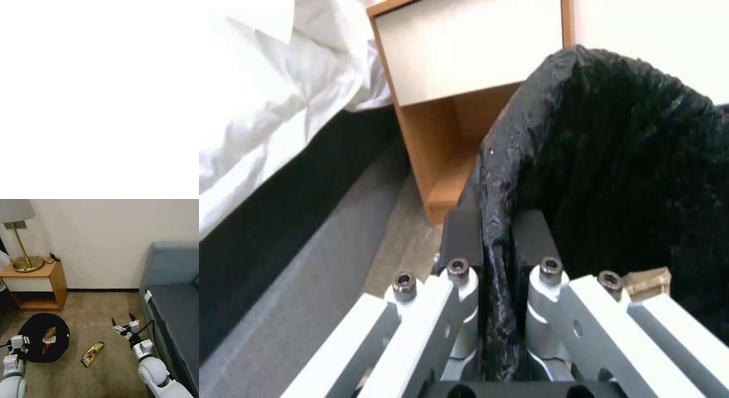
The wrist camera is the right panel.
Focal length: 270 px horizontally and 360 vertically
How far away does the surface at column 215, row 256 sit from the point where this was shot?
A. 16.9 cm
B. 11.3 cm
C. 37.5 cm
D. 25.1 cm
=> C
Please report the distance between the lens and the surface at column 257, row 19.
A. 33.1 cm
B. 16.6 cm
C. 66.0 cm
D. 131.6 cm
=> A
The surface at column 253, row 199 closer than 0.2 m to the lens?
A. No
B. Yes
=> A
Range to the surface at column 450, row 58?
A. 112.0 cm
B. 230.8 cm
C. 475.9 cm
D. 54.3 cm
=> D
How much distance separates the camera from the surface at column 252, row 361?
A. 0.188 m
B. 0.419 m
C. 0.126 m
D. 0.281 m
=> B
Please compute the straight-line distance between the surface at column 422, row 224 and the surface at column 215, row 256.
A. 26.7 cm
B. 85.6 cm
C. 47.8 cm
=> C
